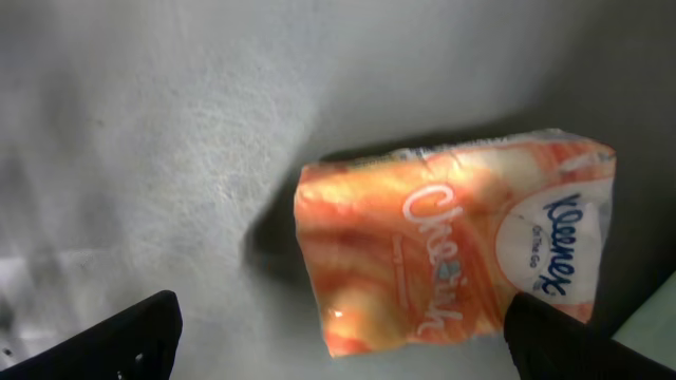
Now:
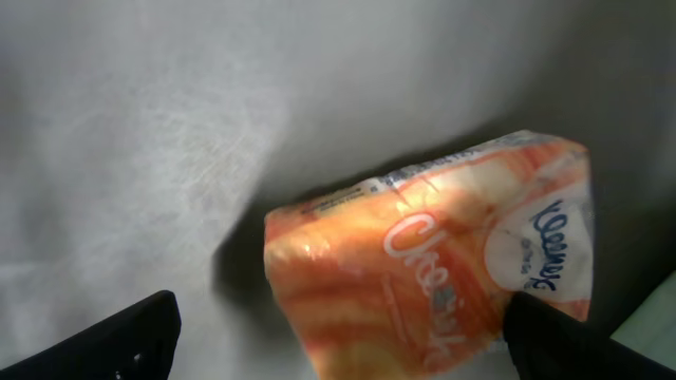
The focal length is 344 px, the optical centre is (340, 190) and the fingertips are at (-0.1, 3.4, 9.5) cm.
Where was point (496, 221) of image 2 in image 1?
[513, 205]
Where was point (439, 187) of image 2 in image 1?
[464, 164]
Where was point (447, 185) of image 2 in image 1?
[471, 163]
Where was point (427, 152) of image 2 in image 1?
[453, 132]
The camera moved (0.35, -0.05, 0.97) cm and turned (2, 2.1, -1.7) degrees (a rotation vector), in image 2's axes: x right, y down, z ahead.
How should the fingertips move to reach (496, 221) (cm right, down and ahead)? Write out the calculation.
Same point in image 1: (513, 205)
Lens distortion: small
Corrected for the turn = (513, 205) rotated by (-2, -2.1, 1.7) degrees = (497, 222)
Shift in x = 497 − 496 = 1 px, too small to triangulate
Depth ≈ 8.5 cm
Right of the camera = (x − centre x) × depth ÷ focal length = (496 − 340) × 8.5 ÷ 344 = 3.9 cm
Down from the camera = (y − centre y) × depth ÷ focal length = (221 − 190) × 8.5 ÷ 344 = 0.8 cm
From the fingertips = (right, down, depth) − fingertips = (3.9, 0.8, 8.5) − (-0.1, 3.4, 9.5) = (4.0, -2.6, -1.0) cm
Between the fingers? no
